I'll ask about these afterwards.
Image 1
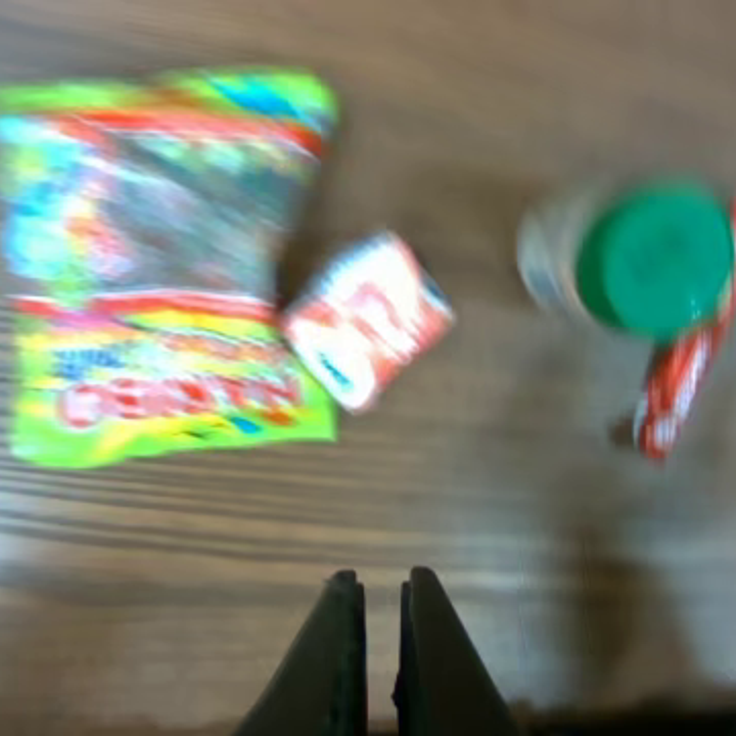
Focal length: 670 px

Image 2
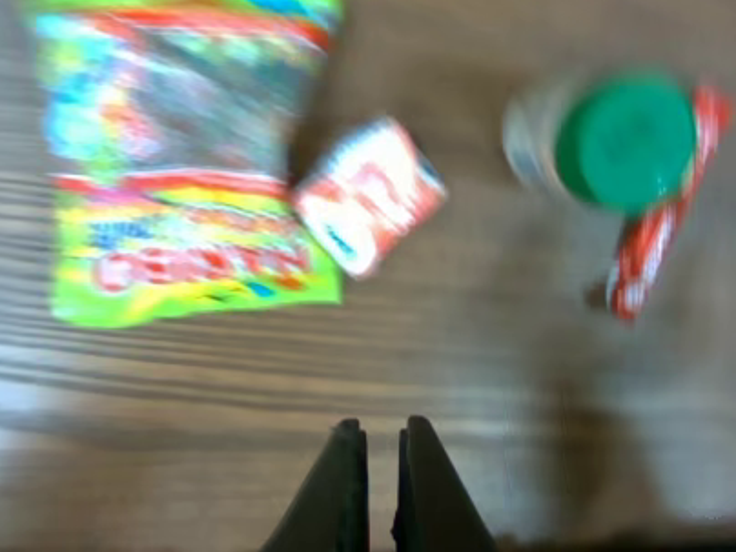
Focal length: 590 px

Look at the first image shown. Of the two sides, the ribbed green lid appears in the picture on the right.
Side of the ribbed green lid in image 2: right.
